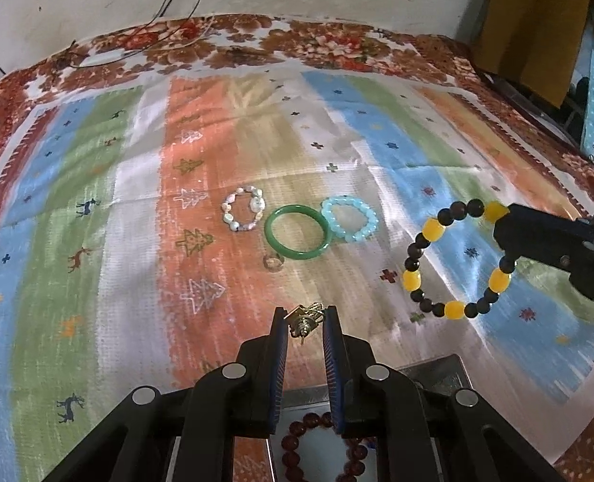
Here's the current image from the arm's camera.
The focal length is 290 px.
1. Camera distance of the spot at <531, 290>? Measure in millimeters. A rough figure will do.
~296 millimeters
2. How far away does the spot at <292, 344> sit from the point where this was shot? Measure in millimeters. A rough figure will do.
~243 millimeters
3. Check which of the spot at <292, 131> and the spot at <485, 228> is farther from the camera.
the spot at <292, 131>
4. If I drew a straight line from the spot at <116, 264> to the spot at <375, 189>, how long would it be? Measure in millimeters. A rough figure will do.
~334 millimeters
